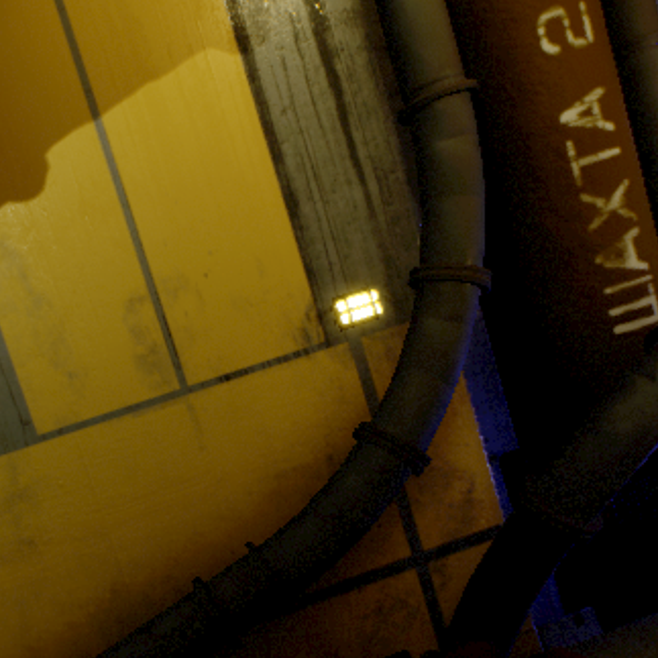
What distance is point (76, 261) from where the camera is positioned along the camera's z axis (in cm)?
263

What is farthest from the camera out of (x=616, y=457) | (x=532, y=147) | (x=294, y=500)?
(x=532, y=147)

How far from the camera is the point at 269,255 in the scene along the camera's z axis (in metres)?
2.88

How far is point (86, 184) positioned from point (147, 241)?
339mm

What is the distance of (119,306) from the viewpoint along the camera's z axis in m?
2.67

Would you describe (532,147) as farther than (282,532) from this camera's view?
Yes

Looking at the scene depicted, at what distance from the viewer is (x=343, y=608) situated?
9.41ft

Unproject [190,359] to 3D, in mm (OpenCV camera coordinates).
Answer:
(-600, 133, 2746)

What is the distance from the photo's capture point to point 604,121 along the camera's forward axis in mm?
3072

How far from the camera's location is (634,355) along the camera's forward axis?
3.05 meters

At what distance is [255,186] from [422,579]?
6.25 ft

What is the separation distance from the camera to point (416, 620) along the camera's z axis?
2.97 meters

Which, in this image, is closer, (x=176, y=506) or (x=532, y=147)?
(x=176, y=506)

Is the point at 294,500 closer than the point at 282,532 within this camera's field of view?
No

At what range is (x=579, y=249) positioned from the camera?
303cm

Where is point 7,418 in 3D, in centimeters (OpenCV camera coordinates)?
(-134, 36, 250)

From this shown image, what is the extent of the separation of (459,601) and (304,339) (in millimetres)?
1368

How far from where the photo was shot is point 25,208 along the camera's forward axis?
2.59 m

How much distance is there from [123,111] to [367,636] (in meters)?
2.53

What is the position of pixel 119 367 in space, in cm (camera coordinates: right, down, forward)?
(-89, 16, 265)

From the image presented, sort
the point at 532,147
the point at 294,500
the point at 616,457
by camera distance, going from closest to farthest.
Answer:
the point at 616,457
the point at 294,500
the point at 532,147

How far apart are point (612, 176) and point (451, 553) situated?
1727 millimetres

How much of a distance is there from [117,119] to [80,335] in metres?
0.90
